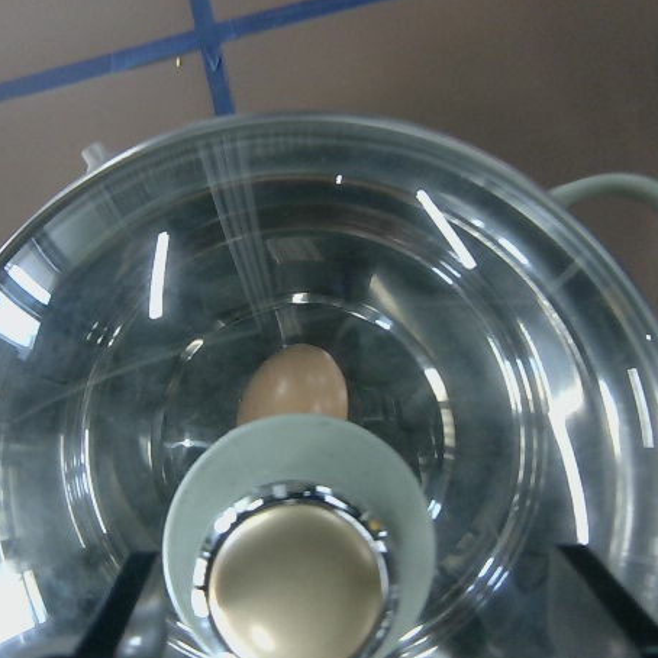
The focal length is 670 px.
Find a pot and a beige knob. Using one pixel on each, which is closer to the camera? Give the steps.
Pot: pixel (503, 360), depth ≈ 25.0 cm
Beige knob: pixel (296, 594), depth ≈ 14.6 cm
Compare the depths: 14.6 < 25.0
Closer to the camera: beige knob
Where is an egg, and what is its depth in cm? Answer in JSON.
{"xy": [300, 381], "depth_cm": 26.4}
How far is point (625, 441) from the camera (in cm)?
21.5
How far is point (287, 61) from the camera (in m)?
0.334
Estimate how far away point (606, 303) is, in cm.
20.6
